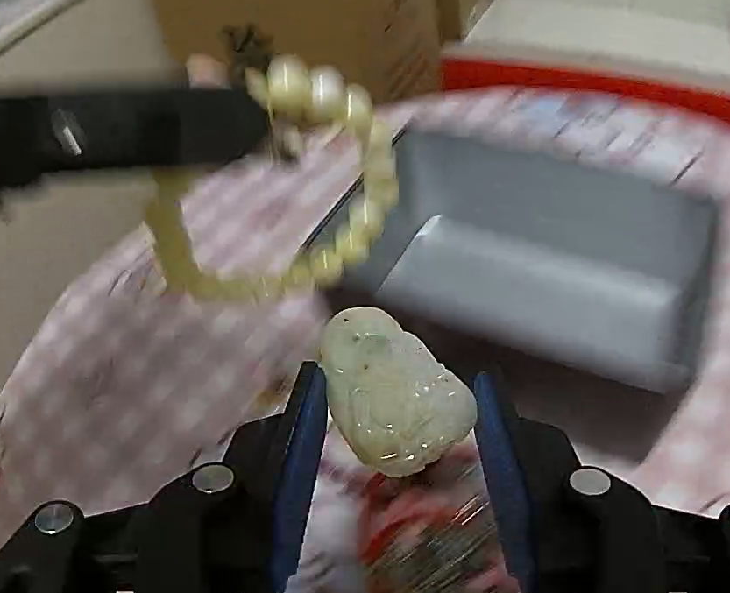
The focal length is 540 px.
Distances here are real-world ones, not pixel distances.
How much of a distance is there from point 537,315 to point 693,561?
0.181m

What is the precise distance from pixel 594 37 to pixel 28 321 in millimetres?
1286

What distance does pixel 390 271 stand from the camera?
0.872 ft

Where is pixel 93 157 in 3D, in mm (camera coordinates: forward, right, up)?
(83, -47, 23)

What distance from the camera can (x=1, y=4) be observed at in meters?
0.688

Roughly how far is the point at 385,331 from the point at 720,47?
1253 millimetres

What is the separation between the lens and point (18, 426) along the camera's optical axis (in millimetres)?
247

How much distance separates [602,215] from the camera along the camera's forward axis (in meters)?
0.220

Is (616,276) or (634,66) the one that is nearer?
(616,276)

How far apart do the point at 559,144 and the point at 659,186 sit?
12.8cm

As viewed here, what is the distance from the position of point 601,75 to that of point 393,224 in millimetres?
955

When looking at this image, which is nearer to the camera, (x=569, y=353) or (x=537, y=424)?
(x=537, y=424)

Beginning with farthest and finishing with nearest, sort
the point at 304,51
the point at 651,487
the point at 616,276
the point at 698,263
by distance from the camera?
the point at 304,51 > the point at 616,276 > the point at 698,263 > the point at 651,487

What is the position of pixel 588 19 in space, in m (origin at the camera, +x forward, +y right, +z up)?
(1.082, 0.526, 0.647)

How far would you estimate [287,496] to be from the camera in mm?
80

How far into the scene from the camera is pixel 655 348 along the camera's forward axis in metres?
0.214

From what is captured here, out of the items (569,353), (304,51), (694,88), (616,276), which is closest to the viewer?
(569,353)

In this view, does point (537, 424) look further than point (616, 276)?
No

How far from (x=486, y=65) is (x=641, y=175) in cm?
98.9

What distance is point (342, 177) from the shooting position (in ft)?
1.072

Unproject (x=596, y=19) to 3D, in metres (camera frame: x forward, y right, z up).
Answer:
(1.075, 0.544, 0.646)

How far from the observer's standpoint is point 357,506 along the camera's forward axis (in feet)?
0.653

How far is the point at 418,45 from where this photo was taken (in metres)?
0.930
